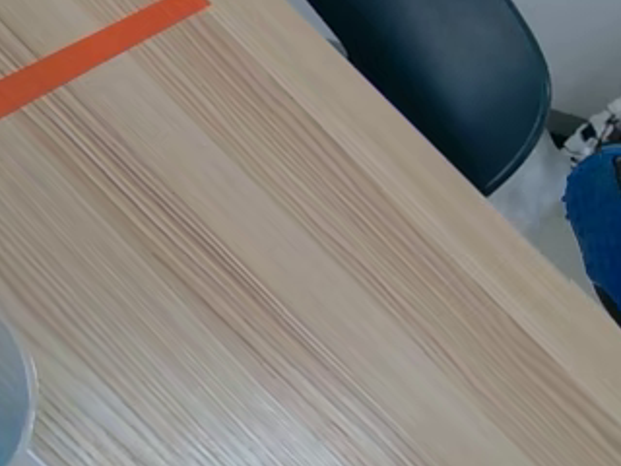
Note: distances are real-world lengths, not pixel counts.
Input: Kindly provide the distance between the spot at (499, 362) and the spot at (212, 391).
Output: 20.8 centimeters
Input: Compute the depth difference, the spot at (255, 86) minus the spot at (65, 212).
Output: 10.9 centimeters
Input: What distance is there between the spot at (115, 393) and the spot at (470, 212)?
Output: 29.9 centimeters
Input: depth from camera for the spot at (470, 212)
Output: 56.7 centimeters
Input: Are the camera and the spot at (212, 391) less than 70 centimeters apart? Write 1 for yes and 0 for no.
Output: 1
